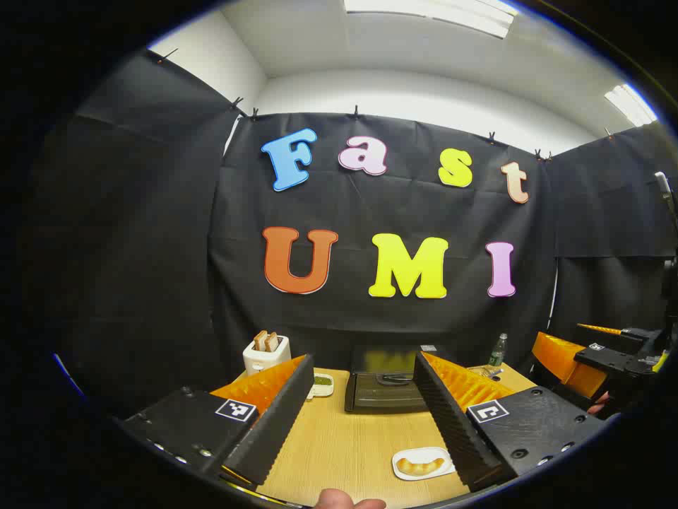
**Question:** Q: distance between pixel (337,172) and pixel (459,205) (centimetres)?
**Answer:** My estimate is 56.4 cm.

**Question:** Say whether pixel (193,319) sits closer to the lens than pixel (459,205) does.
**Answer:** yes

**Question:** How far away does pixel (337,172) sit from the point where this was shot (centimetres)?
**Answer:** Roughly 93.2 cm.

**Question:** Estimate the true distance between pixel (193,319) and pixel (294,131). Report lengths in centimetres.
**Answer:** Close to 105.5 cm.

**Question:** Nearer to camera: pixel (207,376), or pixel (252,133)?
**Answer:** Pixel (207,376) is the nearer one.

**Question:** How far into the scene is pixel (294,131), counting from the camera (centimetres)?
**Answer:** About 95.1 cm from the camera.

